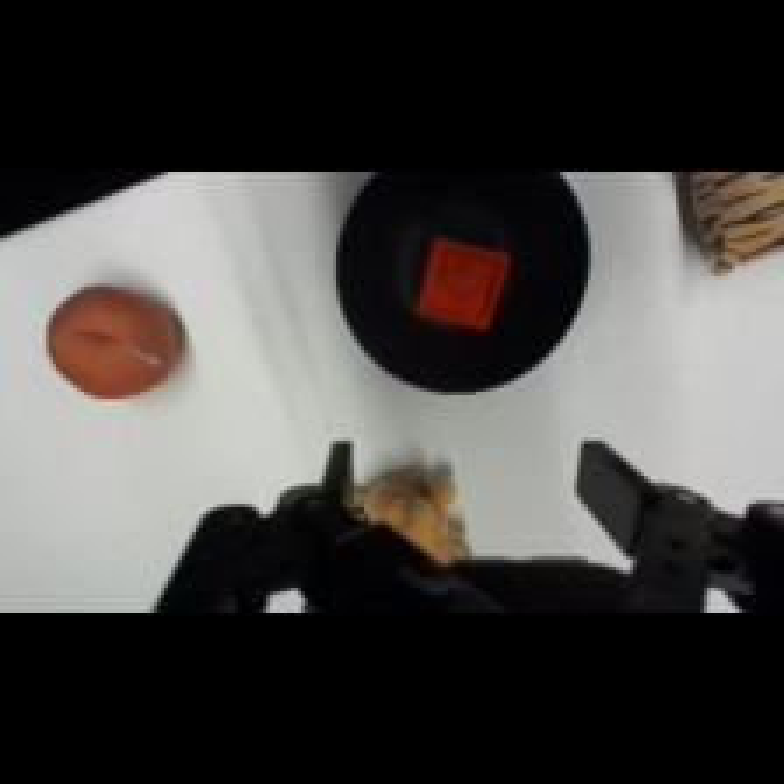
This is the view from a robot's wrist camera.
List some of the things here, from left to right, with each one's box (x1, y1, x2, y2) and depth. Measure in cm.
1. orange round plush toy: [49, 287, 178, 399], 31.5 cm
2. black bowl: [340, 172, 592, 396], 34.0 cm
3. tan plush toy: [354, 472, 469, 567], 35.0 cm
4. red square block: [416, 238, 511, 332], 30.7 cm
5. tiger striped plush toy: [690, 172, 784, 276], 27.9 cm

